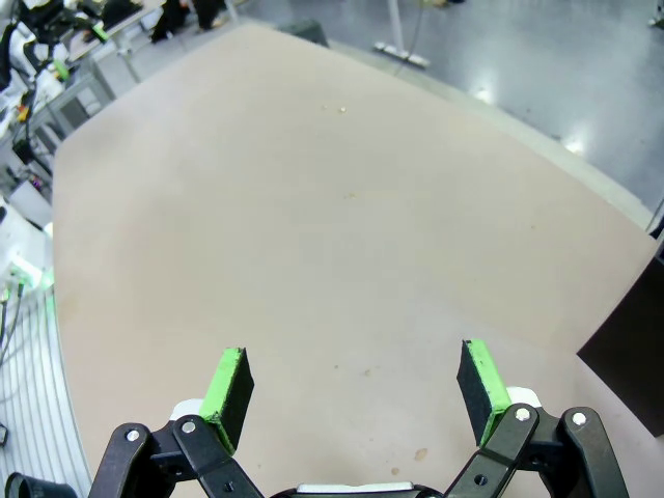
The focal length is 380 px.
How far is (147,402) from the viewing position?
0.32 m

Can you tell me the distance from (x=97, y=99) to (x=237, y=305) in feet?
7.41

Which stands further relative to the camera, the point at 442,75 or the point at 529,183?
the point at 442,75

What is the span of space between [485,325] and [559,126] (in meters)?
1.88

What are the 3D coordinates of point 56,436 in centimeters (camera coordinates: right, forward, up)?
(-47.0, 46.8, -30.5)

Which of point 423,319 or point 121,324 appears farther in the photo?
point 121,324

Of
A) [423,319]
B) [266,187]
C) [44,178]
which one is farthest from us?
[44,178]

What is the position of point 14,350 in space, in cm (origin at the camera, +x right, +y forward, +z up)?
(-69.5, 59.5, -20.3)

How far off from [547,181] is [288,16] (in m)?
3.88

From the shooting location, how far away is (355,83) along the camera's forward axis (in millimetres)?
541

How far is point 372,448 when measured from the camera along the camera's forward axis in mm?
259

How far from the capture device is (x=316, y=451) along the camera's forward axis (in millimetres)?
267

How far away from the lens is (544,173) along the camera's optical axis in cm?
36.5

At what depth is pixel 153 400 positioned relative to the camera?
0.32 metres

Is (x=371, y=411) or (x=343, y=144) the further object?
(x=343, y=144)

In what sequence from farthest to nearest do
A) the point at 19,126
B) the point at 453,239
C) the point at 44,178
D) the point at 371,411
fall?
1. the point at 44,178
2. the point at 19,126
3. the point at 453,239
4. the point at 371,411

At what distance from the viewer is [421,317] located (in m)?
0.31

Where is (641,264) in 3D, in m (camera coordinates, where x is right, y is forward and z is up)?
(0.300, 0.278, -0.007)

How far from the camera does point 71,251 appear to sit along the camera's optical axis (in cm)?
48.6

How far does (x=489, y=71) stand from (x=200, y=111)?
6.878 feet

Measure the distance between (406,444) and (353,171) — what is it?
296mm

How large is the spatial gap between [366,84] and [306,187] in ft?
0.73

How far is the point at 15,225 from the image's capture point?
0.61 m
